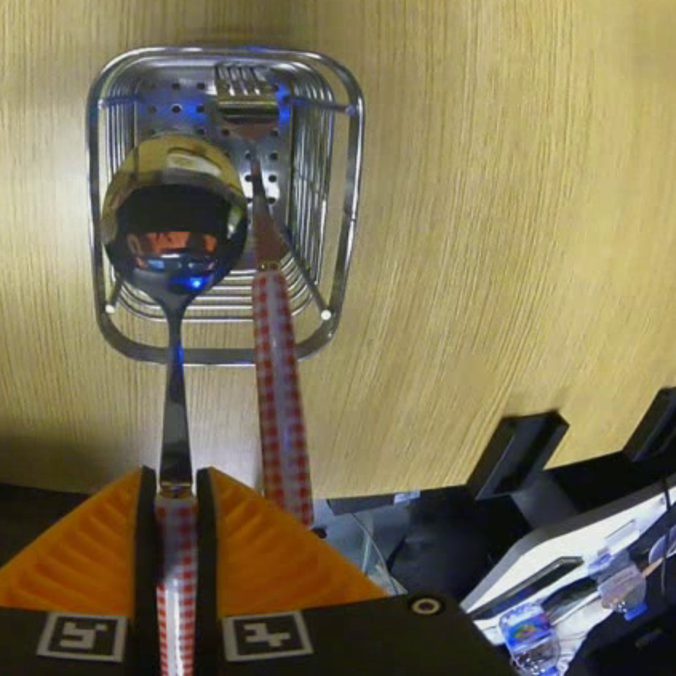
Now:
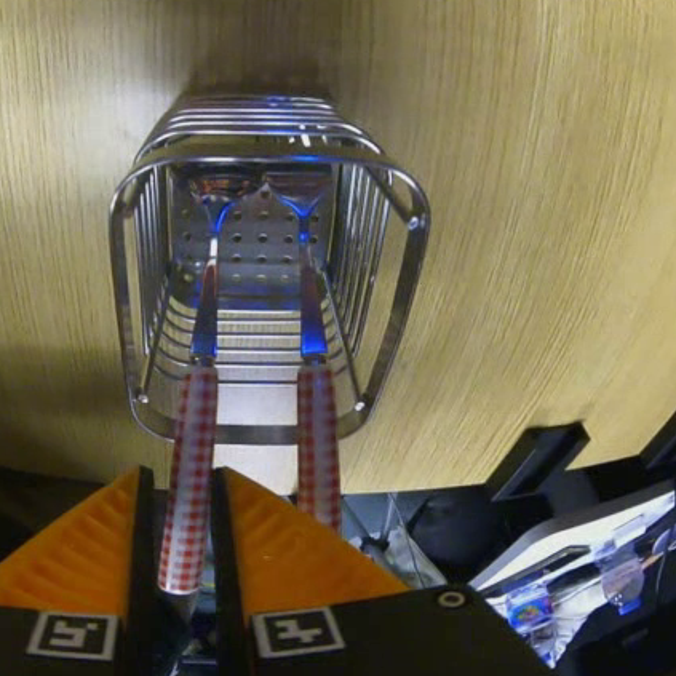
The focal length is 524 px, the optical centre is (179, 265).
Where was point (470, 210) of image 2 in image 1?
[419, 174]
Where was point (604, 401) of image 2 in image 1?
[578, 387]
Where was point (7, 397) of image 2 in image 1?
out of view
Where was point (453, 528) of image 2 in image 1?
[432, 561]
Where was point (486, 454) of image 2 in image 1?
[463, 448]
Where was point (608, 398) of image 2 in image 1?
[581, 383]
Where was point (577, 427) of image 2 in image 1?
[554, 415]
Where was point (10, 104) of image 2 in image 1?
out of view
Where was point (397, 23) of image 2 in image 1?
[337, 9]
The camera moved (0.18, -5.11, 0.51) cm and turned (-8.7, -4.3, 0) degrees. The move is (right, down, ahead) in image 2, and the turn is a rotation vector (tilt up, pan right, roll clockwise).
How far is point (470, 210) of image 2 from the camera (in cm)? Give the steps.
Same point in image 1: (419, 174)
Lens distortion: too large to triangulate
Depth by eye ≈ 19.8 cm
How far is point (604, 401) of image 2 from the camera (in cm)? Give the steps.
Same point in image 1: (578, 387)
Lens distortion: too large to triangulate
Depth by eye ≈ 25.4 cm
